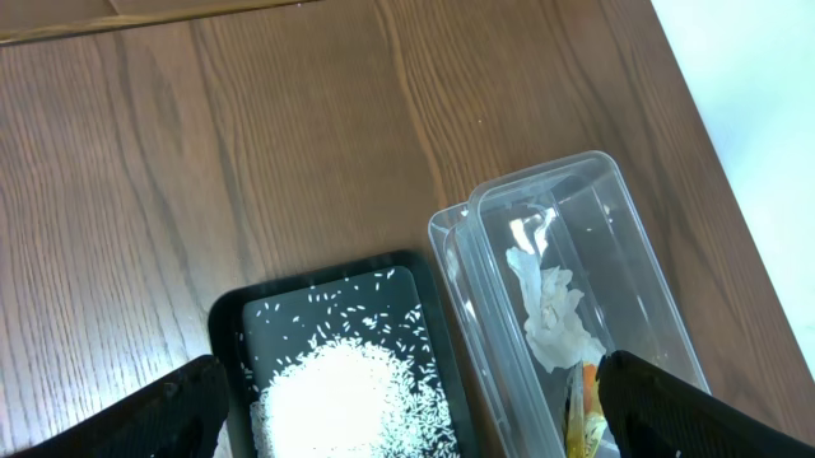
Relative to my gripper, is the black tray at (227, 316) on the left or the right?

Left.

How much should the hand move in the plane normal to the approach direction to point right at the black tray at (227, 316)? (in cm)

Left: 16.0 cm, then down: 15.5 cm.

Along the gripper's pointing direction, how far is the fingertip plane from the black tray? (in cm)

22.0 cm.

